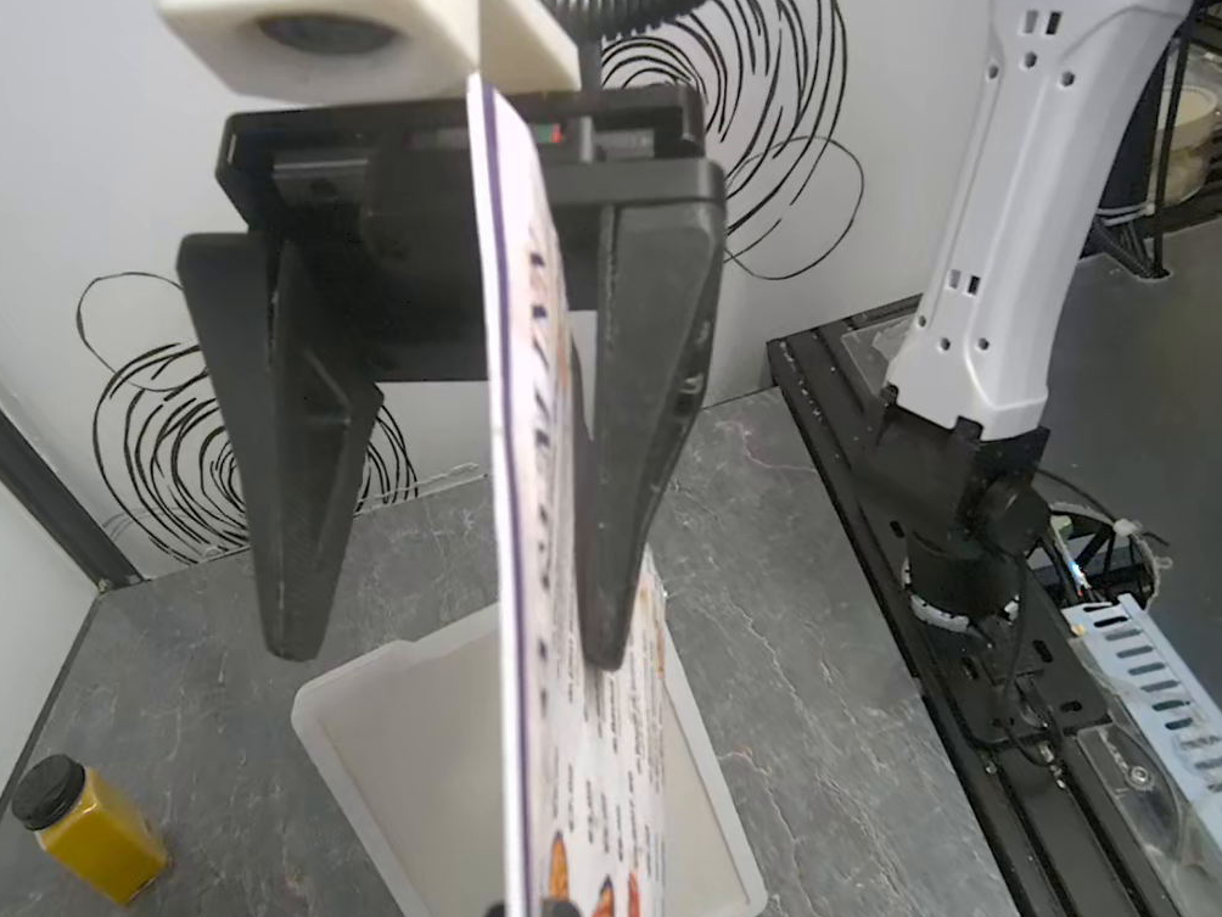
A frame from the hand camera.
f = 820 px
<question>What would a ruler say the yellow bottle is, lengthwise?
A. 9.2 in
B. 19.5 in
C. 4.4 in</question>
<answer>C. 4.4 in</answer>
